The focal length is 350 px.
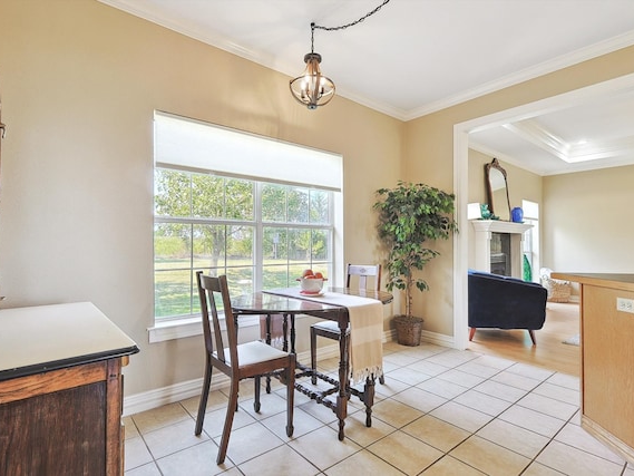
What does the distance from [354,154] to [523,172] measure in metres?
5.01

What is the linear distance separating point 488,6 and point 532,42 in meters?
0.76

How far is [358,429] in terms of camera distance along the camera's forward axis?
223 cm

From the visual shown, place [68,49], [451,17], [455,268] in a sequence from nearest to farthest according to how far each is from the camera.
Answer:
1. [68,49]
2. [451,17]
3. [455,268]

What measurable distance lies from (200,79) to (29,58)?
1.07 meters

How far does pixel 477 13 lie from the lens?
260cm

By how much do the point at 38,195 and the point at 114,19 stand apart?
1.31m

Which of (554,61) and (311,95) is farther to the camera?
(554,61)

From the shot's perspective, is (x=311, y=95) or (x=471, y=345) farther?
(x=471, y=345)

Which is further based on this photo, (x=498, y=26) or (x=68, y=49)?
(x=498, y=26)

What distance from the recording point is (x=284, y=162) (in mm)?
3324

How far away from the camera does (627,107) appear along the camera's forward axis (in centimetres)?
450

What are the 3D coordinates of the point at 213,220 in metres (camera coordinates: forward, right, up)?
(2.91, -0.88, 0.15)

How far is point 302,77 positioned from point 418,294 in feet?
9.90

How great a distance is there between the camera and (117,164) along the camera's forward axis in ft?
7.67

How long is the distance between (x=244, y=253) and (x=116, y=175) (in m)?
1.21

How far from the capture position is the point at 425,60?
128 inches

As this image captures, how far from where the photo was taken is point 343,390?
215 cm

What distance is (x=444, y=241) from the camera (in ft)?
13.6

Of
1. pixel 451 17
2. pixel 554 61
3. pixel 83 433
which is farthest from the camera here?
pixel 554 61

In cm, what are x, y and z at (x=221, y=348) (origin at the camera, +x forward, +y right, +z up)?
(205, -58, -66)

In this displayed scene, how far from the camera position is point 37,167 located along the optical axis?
2.05 m

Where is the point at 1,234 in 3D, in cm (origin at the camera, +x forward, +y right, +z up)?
(192, -180, 2)
